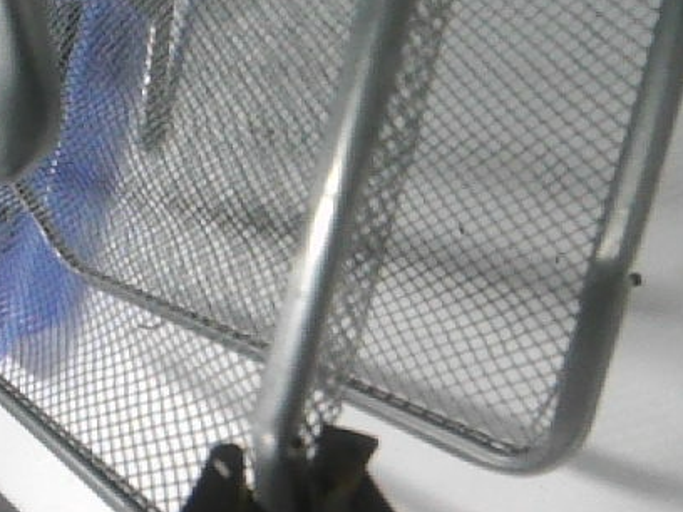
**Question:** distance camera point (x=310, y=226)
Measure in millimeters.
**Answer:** 89 mm.

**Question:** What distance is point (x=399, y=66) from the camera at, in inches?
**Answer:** 3.5 in.

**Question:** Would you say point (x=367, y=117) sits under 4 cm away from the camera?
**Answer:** No.

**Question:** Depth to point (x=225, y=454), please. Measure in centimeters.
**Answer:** 10.7 cm.

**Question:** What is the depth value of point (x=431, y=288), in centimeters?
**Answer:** 24.1 cm.

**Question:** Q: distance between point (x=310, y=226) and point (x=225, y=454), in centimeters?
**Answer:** 3.6 cm.

